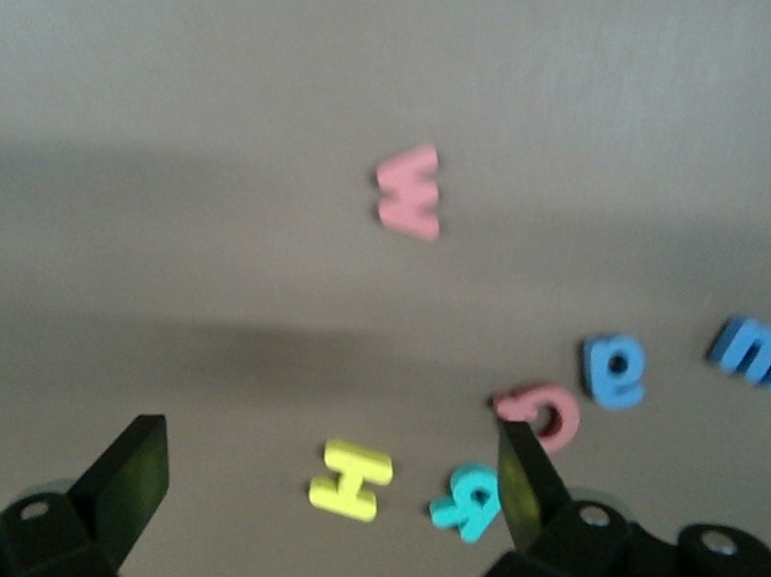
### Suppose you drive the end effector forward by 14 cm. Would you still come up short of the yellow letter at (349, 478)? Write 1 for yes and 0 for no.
0

